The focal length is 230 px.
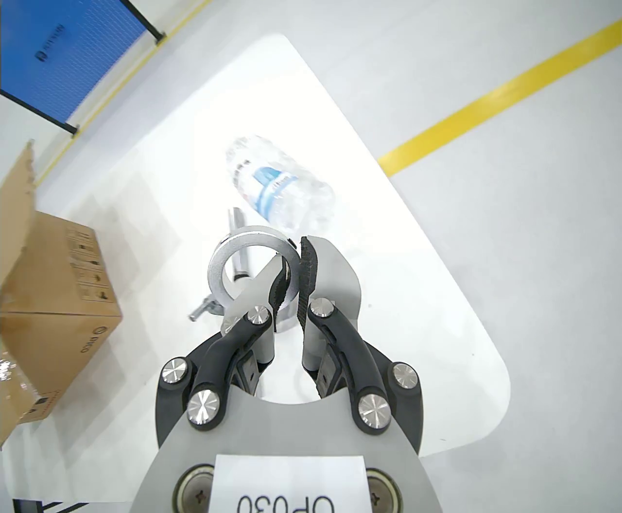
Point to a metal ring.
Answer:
(217, 274)

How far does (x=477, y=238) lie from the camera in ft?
2.259

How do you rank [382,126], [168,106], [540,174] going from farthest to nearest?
[168,106] > [382,126] > [540,174]

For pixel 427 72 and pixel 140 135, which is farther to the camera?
pixel 140 135

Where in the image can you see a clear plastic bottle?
[279, 187]

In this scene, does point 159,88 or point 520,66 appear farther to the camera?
point 159,88

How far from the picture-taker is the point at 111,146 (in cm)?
191.9

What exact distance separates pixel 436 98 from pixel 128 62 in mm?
2823

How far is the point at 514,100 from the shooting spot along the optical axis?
0.749 meters

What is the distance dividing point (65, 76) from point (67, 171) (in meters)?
0.896

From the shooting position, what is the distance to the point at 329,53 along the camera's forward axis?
1.196 meters

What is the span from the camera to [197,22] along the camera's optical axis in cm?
188.4

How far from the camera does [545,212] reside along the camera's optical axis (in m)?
0.637

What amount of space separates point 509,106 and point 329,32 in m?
1.035

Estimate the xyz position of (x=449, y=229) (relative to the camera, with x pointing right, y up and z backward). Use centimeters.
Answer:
(48.6, 6.1, -72.6)

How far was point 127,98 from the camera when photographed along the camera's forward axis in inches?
80.91

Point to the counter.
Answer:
(388,292)

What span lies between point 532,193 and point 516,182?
55 mm

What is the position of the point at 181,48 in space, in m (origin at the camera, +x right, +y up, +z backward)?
(-0.970, 1.687, -1.870)

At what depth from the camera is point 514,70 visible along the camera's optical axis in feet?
2.546
